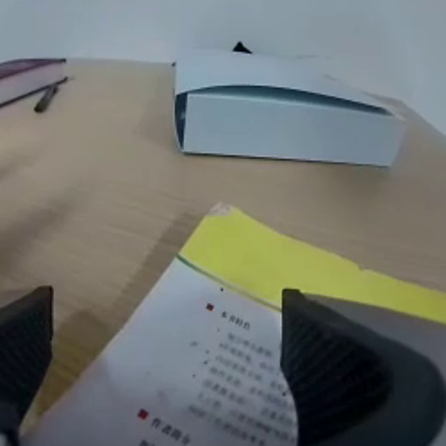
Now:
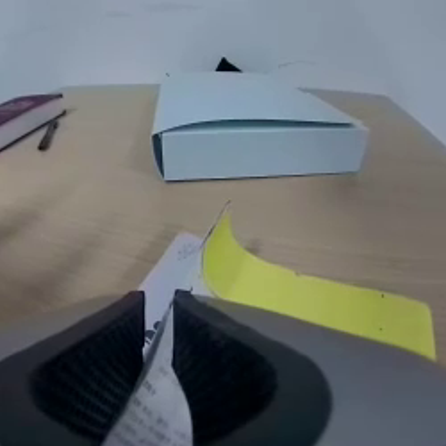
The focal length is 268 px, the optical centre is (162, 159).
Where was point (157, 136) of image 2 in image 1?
[182, 96]
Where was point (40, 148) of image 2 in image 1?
[36, 111]
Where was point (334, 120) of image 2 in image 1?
[372, 104]
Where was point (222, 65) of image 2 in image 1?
[238, 47]
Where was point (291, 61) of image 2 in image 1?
[309, 53]
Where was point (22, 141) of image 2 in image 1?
[17, 102]
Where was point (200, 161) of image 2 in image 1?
[226, 134]
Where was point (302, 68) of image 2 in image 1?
[319, 62]
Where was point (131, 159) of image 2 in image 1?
[143, 128]
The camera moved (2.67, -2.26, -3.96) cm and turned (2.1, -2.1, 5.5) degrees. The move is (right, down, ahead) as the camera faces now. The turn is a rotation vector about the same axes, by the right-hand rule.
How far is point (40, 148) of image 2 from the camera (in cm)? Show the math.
Same point in image 1: (36, 111)
Lens distortion: too large to triangulate
Estimated depth ≈ 41.9 cm
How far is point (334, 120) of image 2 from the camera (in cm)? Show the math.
Same point in image 1: (372, 104)
Lens distortion: too large to triangulate
Estimated depth ≈ 26.4 cm
